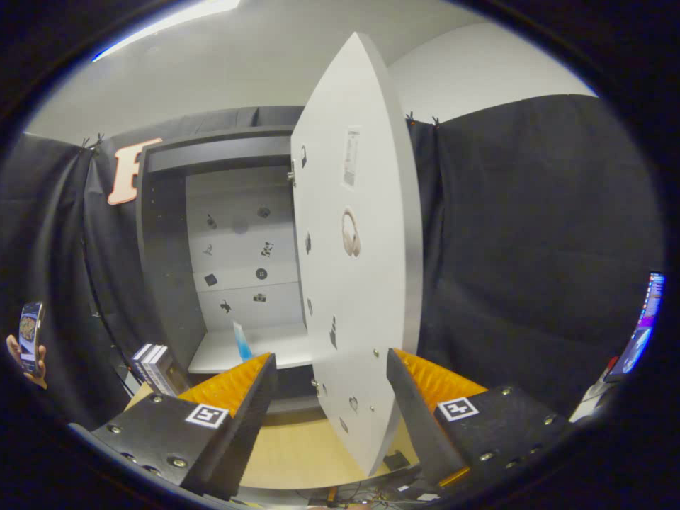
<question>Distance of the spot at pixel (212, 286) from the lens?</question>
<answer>69.0 centimetres</answer>
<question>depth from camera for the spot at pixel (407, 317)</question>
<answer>14.6 centimetres</answer>
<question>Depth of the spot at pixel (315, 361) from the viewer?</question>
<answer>48.9 centimetres</answer>
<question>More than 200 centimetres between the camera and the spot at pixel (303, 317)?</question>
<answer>No</answer>
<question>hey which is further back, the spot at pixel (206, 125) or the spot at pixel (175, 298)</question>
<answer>The spot at pixel (206, 125)</answer>
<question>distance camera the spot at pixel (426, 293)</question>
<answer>103.9 centimetres</answer>
